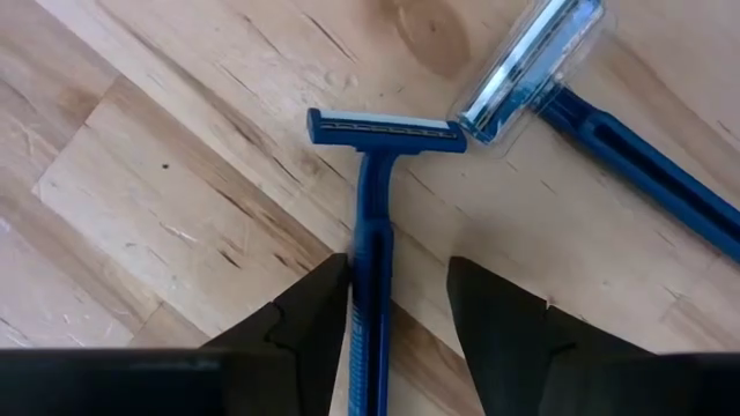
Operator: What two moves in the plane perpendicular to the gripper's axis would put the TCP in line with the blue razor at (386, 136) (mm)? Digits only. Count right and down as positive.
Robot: (-7, -43)
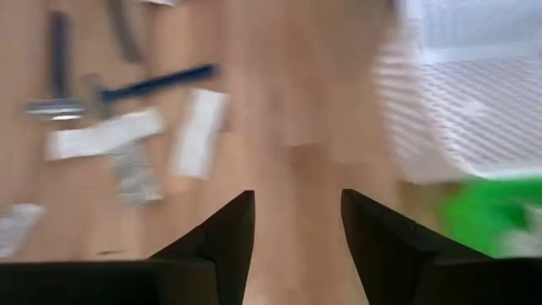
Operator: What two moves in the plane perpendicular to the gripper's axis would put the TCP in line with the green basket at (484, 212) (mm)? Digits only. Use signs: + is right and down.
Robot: (171, 76)
